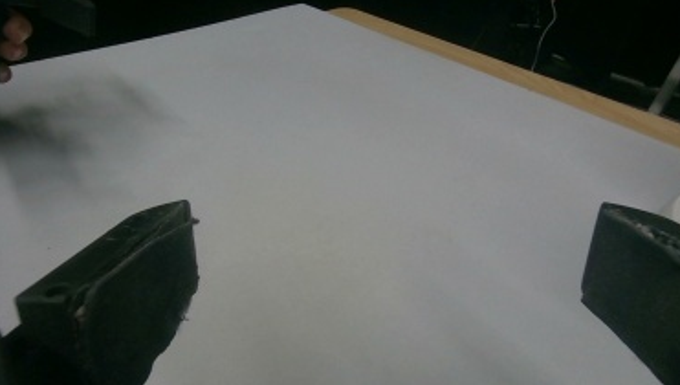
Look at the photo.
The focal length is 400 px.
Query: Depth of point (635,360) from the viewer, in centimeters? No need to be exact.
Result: roughly 20 centimeters
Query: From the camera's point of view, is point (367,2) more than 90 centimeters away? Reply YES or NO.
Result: YES
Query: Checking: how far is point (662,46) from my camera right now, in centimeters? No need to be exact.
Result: roughly 147 centimeters
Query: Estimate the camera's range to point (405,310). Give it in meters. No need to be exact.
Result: roughly 0.22 meters
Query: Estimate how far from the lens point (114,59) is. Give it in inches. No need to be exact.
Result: roughly 18 inches
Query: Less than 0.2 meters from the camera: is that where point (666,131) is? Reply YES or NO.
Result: NO
